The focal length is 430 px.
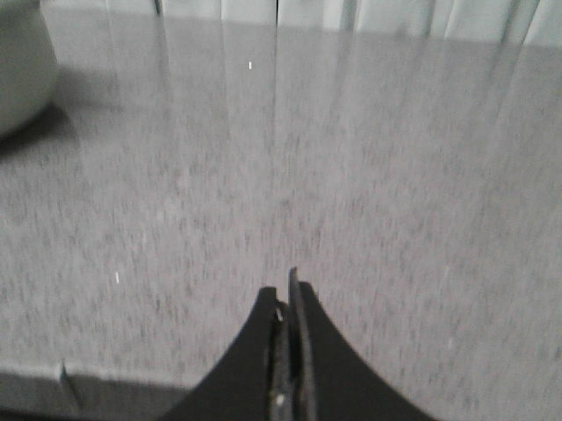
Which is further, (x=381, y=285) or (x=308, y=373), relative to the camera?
(x=381, y=285)

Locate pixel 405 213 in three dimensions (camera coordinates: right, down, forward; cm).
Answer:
(8.9, 0.9, 30.2)

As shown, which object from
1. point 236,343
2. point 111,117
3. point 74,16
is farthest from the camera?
point 74,16

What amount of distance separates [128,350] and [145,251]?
69mm

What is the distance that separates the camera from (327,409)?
0.063m

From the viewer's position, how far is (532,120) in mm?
437

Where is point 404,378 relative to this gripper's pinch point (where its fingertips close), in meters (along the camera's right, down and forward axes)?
(0.055, 0.050, 0.085)

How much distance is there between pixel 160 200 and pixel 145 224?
0.027 m

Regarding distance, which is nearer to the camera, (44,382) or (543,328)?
(44,382)

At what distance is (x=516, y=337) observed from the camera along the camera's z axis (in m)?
0.223

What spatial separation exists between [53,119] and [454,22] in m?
0.579

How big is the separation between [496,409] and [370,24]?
24.25 inches

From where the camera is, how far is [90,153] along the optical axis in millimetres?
350

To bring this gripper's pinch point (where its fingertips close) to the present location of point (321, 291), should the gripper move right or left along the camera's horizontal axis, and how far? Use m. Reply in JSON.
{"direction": "right", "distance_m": 0.021}

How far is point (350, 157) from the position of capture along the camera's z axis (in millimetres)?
362

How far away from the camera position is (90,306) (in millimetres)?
227

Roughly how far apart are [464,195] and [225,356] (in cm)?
28.8

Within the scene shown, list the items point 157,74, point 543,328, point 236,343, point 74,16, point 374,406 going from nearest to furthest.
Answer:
point 374,406
point 236,343
point 543,328
point 157,74
point 74,16

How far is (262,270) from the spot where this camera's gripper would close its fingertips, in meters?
0.137

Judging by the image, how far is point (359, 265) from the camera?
0.260m

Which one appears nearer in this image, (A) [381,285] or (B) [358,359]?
(B) [358,359]

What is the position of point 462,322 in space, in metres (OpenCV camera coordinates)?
(0.097, 0.064, 0.229)

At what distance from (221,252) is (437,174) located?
0.189 m

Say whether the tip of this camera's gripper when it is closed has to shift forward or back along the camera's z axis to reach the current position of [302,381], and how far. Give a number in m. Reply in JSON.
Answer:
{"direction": "back", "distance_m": 0.041}

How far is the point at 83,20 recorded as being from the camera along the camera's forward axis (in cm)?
66.3

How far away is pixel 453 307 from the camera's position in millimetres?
237

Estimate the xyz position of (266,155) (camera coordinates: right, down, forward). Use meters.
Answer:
(-0.010, -0.037, 0.359)
